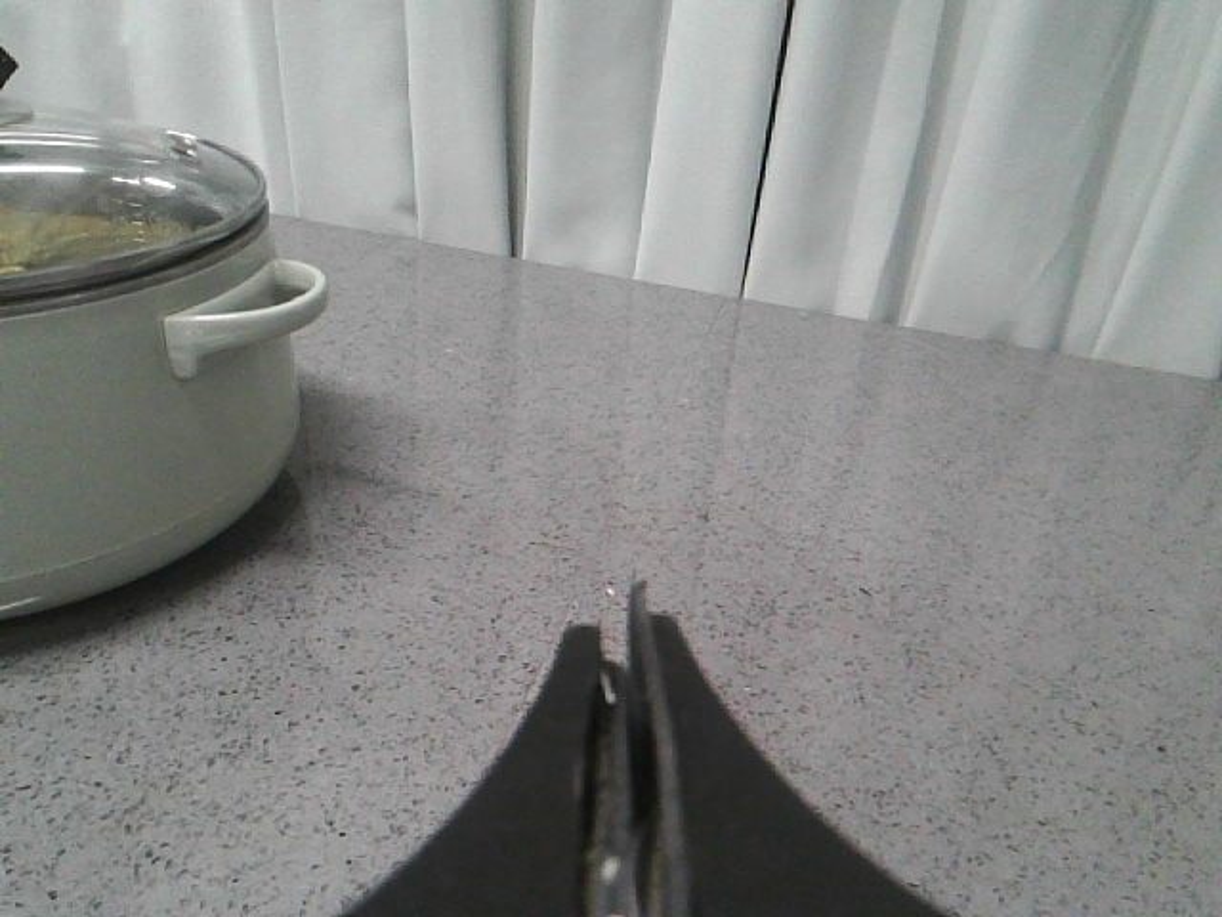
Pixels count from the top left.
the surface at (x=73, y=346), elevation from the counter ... 120 millimeters
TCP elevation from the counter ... 180 millimeters
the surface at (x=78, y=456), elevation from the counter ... 79 millimeters
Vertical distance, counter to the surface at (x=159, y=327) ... 120 millimeters
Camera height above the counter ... 264 millimeters
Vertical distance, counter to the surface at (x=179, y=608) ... 0 millimeters
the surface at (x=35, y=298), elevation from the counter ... 137 millimeters
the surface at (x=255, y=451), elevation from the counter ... 48 millimeters
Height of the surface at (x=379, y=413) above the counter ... 0 millimeters
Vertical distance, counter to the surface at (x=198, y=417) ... 79 millimeters
